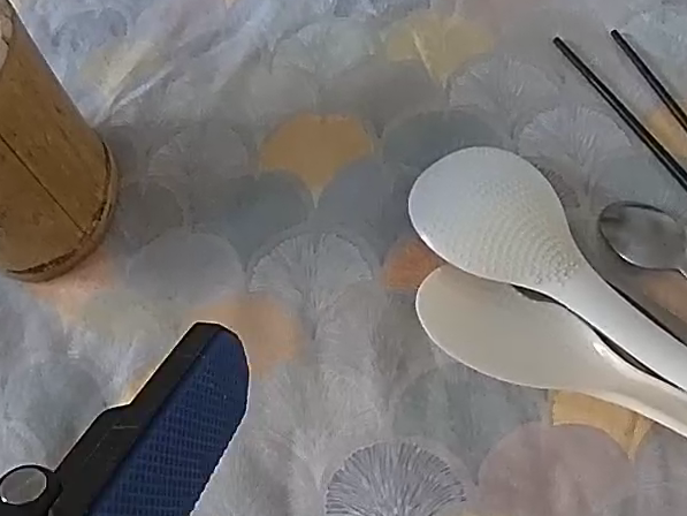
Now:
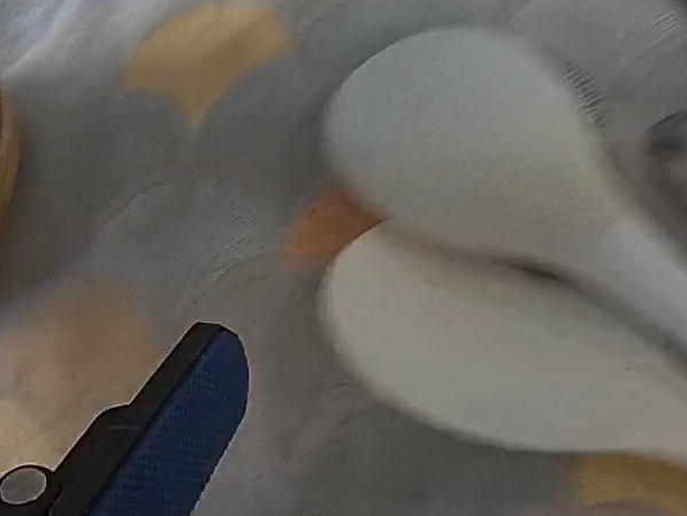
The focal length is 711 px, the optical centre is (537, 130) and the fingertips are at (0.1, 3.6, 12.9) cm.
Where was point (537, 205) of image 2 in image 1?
[529, 257]
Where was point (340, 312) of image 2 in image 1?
[421, 314]
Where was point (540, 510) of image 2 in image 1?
[531, 427]
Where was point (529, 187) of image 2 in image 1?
[527, 246]
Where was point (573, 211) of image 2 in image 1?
[550, 261]
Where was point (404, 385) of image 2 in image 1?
[458, 355]
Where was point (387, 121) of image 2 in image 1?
[443, 203]
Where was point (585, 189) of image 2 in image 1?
[558, 248]
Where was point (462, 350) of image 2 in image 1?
[489, 337]
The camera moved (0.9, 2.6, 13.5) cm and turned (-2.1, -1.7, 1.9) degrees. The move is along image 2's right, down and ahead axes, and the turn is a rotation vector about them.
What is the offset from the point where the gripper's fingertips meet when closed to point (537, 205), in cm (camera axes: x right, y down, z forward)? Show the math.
In image 1: (529, 257)
Lens distortion: too large to triangulate
Depth by eye ≈ 17.6 cm
Right of the camera = (x - centre x) × depth / focal length = (537 - 537) × 17.6 / 711 = 0.0 cm
Down from the camera = (y - centre y) × depth / focal length = (205 - 130) × 17.6 / 711 = 1.9 cm
Offset = (right, down, depth) - fingertips = (0.0, 1.9, 17.6) - (0.1, 3.6, 12.9) = (-0.1, -1.7, 4.7) cm
Would the fingertips close on that exact spot? no
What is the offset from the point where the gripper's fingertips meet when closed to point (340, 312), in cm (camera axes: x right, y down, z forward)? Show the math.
In image 1: (421, 314)
Lens distortion: small
Without the rotation = (421, 314) rotated by (2.1, 1.7, -1.9) degrees = (449, 289)
Disparity in x = 449 - 340 = 109 px
Pixels from centre = 449 - 537 = -88 px
Depth = (focal length × move right - pixels from centre × move ahead) / disparity = (711 × 0.9 - (-88) × 13.5) / 109 = (639.9 - (-1188)) / 109 = 1827.9 / 109 = 16.8 cm
Right of the camera ≈ -4.9 cm
Down from the camera ≈ 4.5 cm
Offset = (right, down, depth) - fingertips = (-4.9, 4.5, 16.8) - (0.1, 3.6, 12.9) = (-5.0, 0.9, 3.9) cm
Would the fingertips close on that exact spot? no
